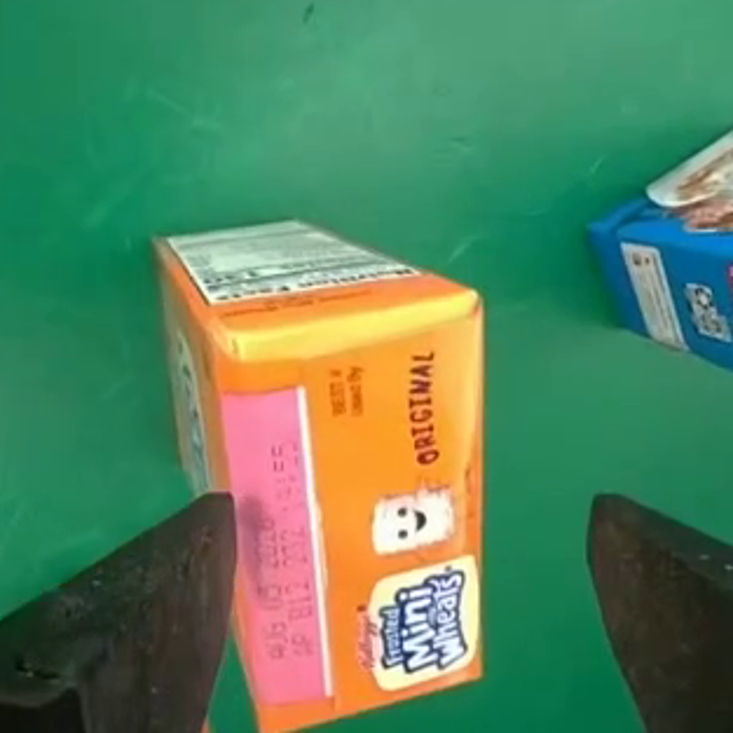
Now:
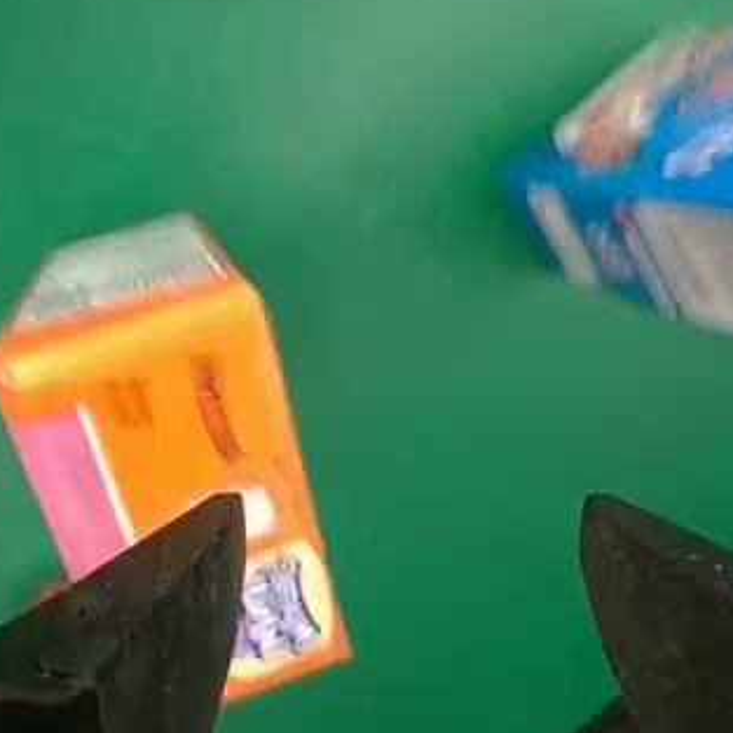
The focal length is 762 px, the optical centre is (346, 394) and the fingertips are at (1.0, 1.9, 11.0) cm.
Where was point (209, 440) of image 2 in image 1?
[410, 440]
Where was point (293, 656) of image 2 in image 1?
[438, 671]
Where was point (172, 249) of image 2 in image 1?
[328, 249]
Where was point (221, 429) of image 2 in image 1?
[423, 431]
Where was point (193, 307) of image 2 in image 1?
[419, 304]
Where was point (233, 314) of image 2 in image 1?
[458, 316]
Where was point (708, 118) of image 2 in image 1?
out of view
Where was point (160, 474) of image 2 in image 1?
[357, 467]
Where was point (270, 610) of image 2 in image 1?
[429, 624]
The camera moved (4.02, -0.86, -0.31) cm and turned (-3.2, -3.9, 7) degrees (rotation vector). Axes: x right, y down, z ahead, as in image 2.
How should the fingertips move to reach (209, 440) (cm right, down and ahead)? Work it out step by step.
Same point in image 1: (410, 440)
Lens distortion: small
Without the rotation = (410, 440) rotated by (3.2, 3.9, -7) degrees = (465, 386)
Parallax in x = 465 - 209 = 256 px
Pixels from centre = 465 - 346 = 119 px
Depth = (focal length × move right - pixels from centre × move ahead) / parallax = (762 × 4.02 - 119 × (-0.31)) / 256 = (3063.24 - (-36.89)) / 256 = 3100.13 / 256 = 12.1 cm
Right of the camera = (x - centre x) × depth / focal length = (209 - 346) × 12.1 / 762 = -2.2 cm
Down from the camera = (y - centre y) × depth / focal length = (440 - 394) × 12.1 / 762 = 0.7 cm
Offset = (right, down, depth) - fingertips = (-2.2, 0.7, 12.1) - (1.0, 1.9, 11.0) = (-3.2, -1.2, 1.1) cm
Between the fingers? maybe
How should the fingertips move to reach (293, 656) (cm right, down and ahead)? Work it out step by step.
Same point in image 1: (438, 671)
Lens distortion: small
Without the rotation = (438, 671) rotated by (3.2, 3.9, -7) degrees = (519, 611)
Parallax in x = 519 - 293 = 226 px
Pixels from centre = 519 - 346 = 173 px
Depth = (focal length × move right - pixels from centre × move ahead) / parallax = (762 × 4.02 - 173 × (-0.31)) / 226 = (3063.24 - (-53.63)) / 226 = 3116.87 / 226 = 13.8 cm
Right of the camera = (x - centre x) × depth / focal length = (293 - 346) × 13.8 / 762 = -1.0 cm
Down from the camera = (y - centre y) × depth / focal length = (656 - 394) × 13.8 / 762 = 4.7 cm
Offset = (right, down, depth) - fingertips = (-1.0, 4.7, 13.8) - (1.0, 1.9, 11.0) = (-2.0, 2.8, 2.8) cm
Between the fingers? no
